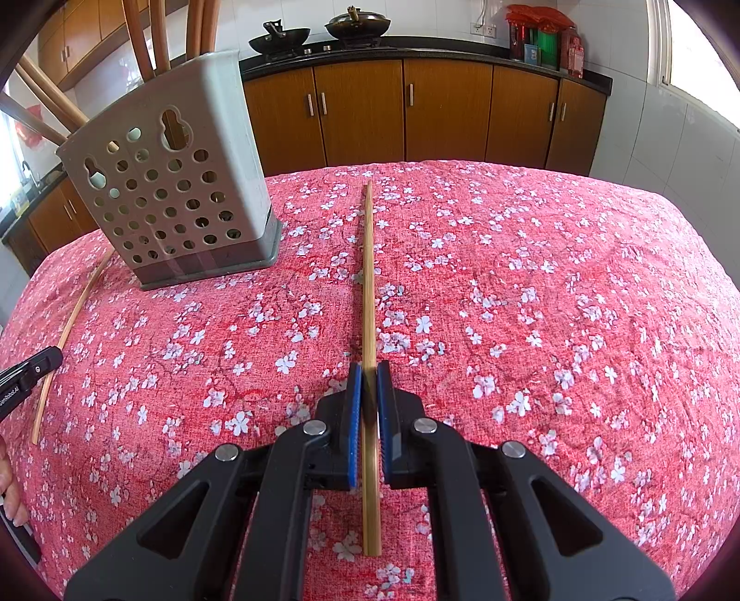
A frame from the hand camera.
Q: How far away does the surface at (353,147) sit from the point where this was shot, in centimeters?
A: I'd say 122.7 centimeters.
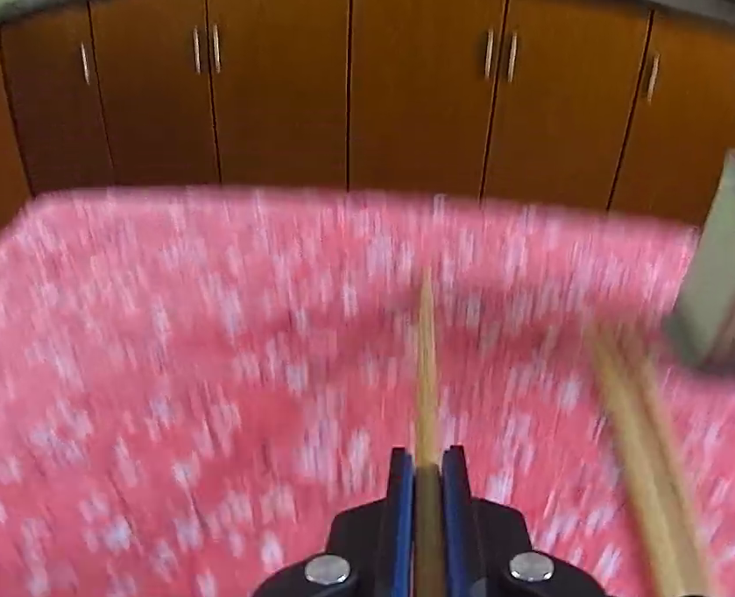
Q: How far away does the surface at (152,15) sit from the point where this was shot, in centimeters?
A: I'd say 126.8 centimeters.
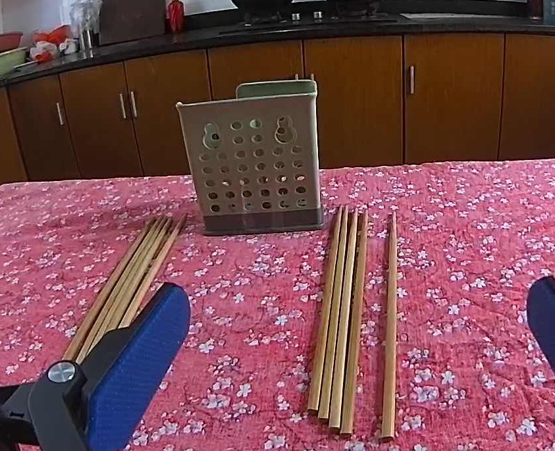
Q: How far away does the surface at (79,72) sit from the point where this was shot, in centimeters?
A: I'd say 161.0 centimeters.
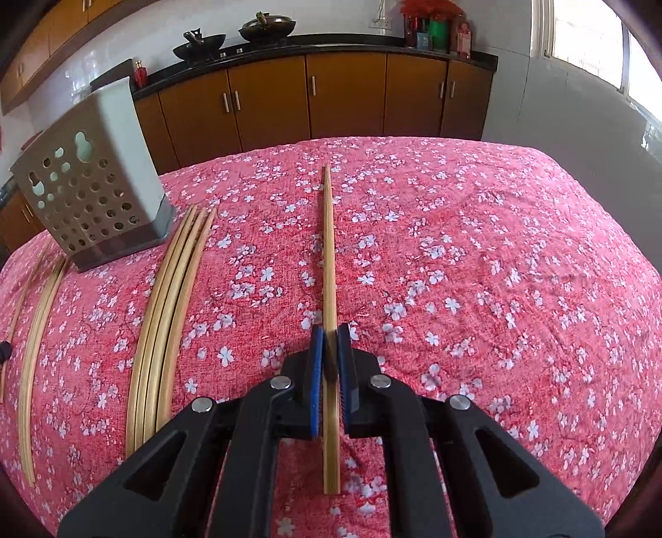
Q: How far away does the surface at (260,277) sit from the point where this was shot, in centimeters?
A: I'd say 16.3 centimeters.
